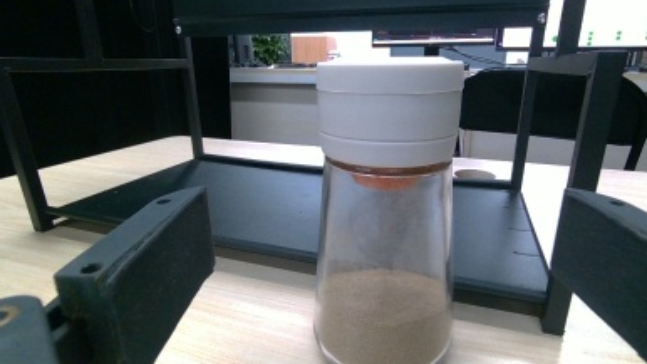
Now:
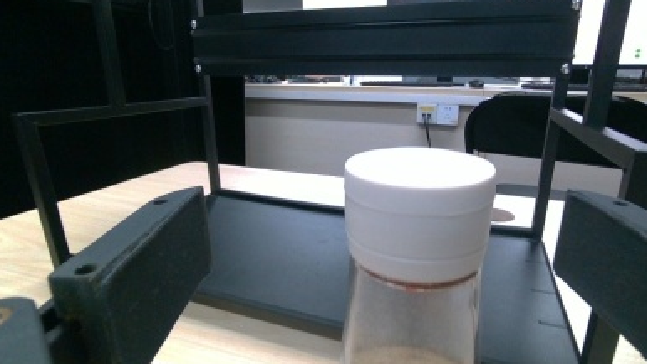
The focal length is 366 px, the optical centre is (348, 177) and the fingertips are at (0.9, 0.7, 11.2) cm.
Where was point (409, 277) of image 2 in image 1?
[381, 163]
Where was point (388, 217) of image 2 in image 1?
[358, 99]
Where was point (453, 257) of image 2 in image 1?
[424, 140]
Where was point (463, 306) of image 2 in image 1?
[437, 198]
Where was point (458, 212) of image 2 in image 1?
[428, 91]
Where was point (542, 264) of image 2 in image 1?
[520, 209]
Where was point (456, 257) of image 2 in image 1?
[427, 140]
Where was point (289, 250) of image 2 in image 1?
[271, 202]
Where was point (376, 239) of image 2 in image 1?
[347, 124]
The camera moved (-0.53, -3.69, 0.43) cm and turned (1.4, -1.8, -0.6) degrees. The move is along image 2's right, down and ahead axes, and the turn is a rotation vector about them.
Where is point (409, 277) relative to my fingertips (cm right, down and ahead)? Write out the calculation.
Same point in image 1: (381, 163)
Lens distortion: small
Without the rotation = (381, 163) rotated by (-1.4, 1.8, 0.6) degrees = (393, 172)
Shift in y = 172 - 277 = -105 px
Pixels from centre = 172 - 177 = -5 px
Depth = (focal length × move down - pixels from centre × move ahead) / shift = (366 × (-3.69) - (-5) × 0.43) / (-105) = (-1350.54 - (-2.15)) / (-105) = -1348.39 / (-105) = 12.8 cm
Right of the camera = (x - centre x) × depth / focal length = (409 - 348) × 12.8 / 366 = 2.1 cm
Down from the camera = (y - centre y) × depth / focal length = (277 - 177) × 12.8 / 366 = 3.5 cm
From the fingertips = (right, down, depth) - fingertips = (2.1, 3.5, 12.8) - (0.9, 0.7, 11.2) = (1.2, 2.8, 1.6) cm
Between the fingers? no
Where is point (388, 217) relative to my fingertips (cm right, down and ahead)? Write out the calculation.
Same point in image 1: (358, 99)
Lens distortion: small
Without the rotation = (358, 99) rotated by (-1.4, 1.8, 0.6) degrees = (370, 108)
Shift in y = 108 - 217 = -109 px
Pixels from centre = 108 - 177 = -69 px
Depth = (focal length × move down - pixels from centre × move ahead) / shift = (366 × (-3.69) - (-69) × 0.43) / (-109) = (-1350.54 - (-29.67)) / (-109) = -1320.87 / (-109) = 12.1 cm
Right of the camera = (x - centre x) × depth / focal length = (388 - 348) × 12.1 / 366 = 1.3 cm
Down from the camera = (y - centre y) × depth / focal length = (217 - 177) × 12.1 / 366 = 1.3 cm
From the fingertips = (right, down, depth) - fingertips = (1.3, 1.3, 12.1) - (0.9, 0.7, 11.2) = (0.4, 0.6, 0.9) cm
Between the fingers? maybe
